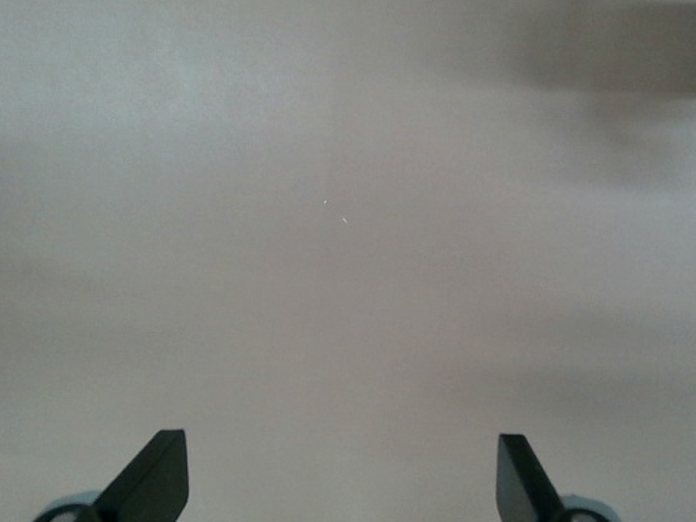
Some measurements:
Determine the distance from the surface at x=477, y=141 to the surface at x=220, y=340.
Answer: ~37.8cm
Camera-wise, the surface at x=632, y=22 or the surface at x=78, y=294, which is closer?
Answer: the surface at x=632, y=22
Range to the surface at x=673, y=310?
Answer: ~58.9cm
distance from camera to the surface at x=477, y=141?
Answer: ~57.6cm
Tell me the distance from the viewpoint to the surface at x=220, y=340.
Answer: ~64.2cm
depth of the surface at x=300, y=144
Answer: ~59.3cm
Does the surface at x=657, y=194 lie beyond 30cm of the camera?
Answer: yes
